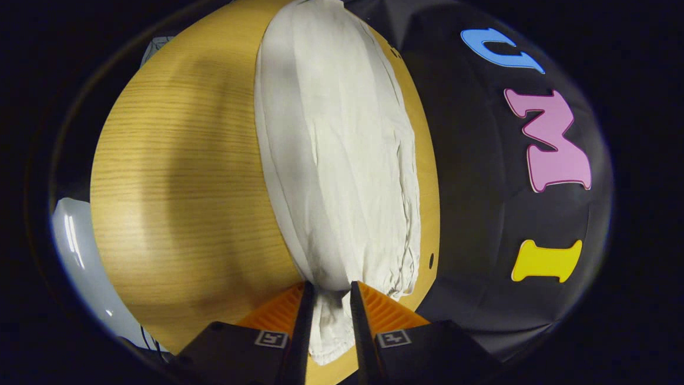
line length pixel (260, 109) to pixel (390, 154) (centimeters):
21
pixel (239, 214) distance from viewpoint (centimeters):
10
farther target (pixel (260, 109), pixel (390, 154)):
pixel (390, 154)
